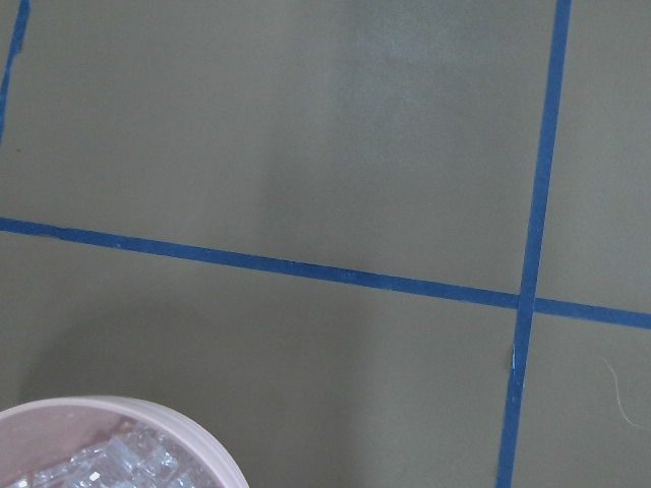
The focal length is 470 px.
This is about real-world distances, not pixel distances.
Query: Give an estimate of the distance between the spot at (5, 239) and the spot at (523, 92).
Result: 15.4 inches.
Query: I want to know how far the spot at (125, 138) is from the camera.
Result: 13.7 inches.
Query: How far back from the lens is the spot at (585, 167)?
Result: 12.6 inches.
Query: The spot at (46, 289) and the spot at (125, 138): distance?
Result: 4.9 inches.
